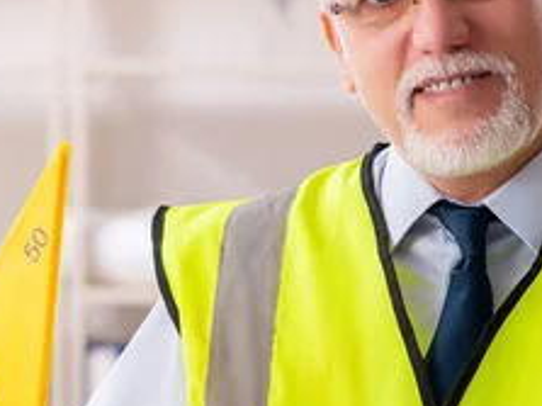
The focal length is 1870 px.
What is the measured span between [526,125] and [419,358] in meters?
0.21

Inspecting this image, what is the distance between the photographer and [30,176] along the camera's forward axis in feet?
12.6

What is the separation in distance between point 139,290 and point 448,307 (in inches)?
82.2

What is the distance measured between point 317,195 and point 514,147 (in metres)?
0.20

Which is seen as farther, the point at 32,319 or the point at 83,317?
the point at 83,317

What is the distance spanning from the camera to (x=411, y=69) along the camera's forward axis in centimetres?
149

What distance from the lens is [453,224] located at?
1.54 metres

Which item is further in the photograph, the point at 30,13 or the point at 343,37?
the point at 30,13

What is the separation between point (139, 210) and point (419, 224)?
230 centimetres

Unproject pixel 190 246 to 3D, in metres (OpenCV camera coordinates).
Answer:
(-0.07, 0.04, 1.58)

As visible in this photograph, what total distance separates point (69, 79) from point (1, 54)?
0.32 metres

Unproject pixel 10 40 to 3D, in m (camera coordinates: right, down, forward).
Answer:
(-0.53, -0.33, 3.84)

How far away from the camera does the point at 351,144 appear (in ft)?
12.7

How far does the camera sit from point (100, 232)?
3.57 meters

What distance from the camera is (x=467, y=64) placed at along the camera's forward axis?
1.48 metres

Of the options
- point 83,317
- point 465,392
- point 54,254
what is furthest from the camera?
point 83,317

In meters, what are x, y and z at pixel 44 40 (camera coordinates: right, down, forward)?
(-0.46, -0.33, 3.85)

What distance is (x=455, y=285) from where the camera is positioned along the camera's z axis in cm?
151

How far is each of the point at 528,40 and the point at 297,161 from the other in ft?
7.78

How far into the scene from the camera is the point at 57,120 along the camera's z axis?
357cm

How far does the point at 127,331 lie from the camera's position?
388 centimetres

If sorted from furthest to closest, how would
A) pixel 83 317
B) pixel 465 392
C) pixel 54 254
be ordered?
pixel 83 317 → pixel 465 392 → pixel 54 254
